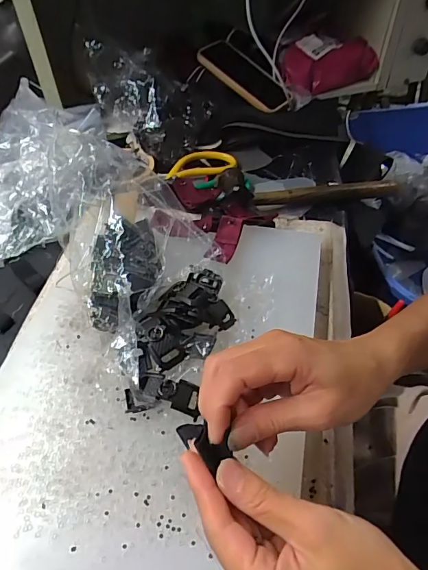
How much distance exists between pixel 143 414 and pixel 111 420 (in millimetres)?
25

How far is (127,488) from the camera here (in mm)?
299

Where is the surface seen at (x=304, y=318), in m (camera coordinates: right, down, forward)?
(0.086, 0.032, 0.401)

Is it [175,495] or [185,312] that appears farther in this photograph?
[185,312]

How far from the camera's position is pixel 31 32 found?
0.548 metres

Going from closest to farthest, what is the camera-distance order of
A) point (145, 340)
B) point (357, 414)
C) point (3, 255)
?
point (357, 414)
point (145, 340)
point (3, 255)

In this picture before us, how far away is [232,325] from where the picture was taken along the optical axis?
0.384 metres

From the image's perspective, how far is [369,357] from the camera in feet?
0.875

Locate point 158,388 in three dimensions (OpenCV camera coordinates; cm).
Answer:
(-4.3, 8.1, 33.3)

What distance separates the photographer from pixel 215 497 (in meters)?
0.219

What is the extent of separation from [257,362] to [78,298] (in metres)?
0.230

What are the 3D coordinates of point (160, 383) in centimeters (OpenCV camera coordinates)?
(-4.2, 7.8, 33.5)

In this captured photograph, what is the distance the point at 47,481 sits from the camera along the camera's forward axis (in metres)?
0.302

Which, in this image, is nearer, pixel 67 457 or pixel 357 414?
pixel 357 414

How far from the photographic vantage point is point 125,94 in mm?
628

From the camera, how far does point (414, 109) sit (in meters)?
0.928

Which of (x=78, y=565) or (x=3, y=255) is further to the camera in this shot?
(x=3, y=255)

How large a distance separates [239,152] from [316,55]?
0.240 meters

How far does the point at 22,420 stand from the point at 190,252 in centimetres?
20.5

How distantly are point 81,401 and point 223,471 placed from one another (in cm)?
16.0

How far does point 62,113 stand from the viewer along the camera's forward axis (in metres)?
0.609

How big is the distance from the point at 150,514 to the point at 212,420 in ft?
0.341

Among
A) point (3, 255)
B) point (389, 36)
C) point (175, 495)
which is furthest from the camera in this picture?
point (389, 36)
